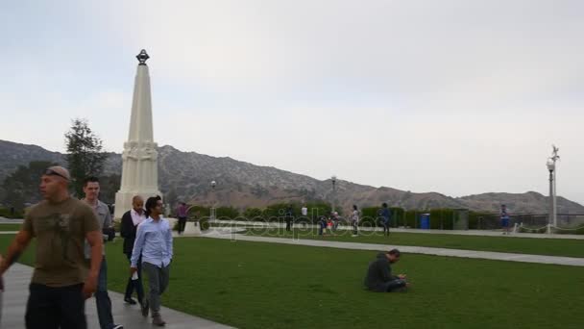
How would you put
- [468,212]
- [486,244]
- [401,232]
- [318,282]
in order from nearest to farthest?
1. [318,282]
2. [486,244]
3. [401,232]
4. [468,212]

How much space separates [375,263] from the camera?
1055 centimetres

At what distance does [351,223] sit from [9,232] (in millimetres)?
19501

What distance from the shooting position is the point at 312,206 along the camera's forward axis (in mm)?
48219

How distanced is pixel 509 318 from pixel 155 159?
3021cm

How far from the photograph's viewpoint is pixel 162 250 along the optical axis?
24.3 feet

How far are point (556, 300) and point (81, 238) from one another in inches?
307

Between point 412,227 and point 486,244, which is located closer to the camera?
point 486,244

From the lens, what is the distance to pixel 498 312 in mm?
8297

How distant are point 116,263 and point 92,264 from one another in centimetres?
1105

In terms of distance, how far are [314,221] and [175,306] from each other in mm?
32517

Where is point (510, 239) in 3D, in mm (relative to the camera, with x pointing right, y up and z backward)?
(9683, -3298, -25406)

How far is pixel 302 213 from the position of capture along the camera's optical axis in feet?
139

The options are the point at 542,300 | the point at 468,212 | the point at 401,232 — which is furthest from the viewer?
the point at 468,212

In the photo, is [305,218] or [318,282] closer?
[318,282]

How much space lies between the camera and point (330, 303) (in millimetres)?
9008

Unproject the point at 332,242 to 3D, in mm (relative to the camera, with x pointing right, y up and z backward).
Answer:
(1643, -3151, -23078)

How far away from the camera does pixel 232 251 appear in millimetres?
19062

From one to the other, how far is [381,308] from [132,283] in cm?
381

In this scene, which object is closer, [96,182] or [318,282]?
[96,182]

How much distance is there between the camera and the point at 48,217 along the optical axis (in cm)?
443

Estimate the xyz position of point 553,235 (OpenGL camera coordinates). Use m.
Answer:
(13.30, -3.59, -29.12)

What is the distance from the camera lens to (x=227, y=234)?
3055cm
